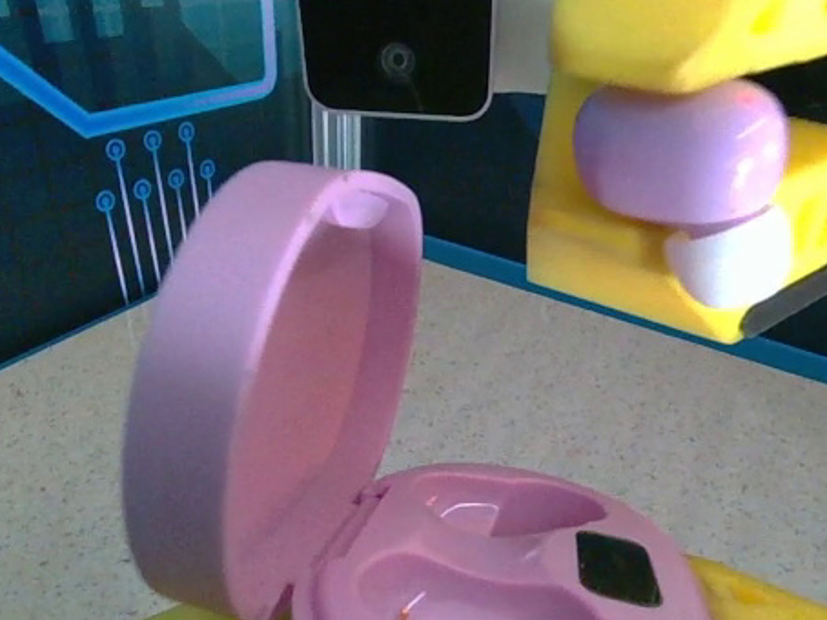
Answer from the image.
**Is the list [the lid, the pinkish-purple earbud at (691, 163)] already sorted by image x from smallest to largest, with x growing rightward?**
Yes.

**Would turning the camera right swing it toward or away from the pinkish-purple earbud at (691, 163)?**
Toward.

**If the picture were flipped upside down, would the pinkish-purple earbud at (691, 163) be above the lid?**
No.

**If this image were displayed normally, would the lid show up on the right or left half?**
Left.

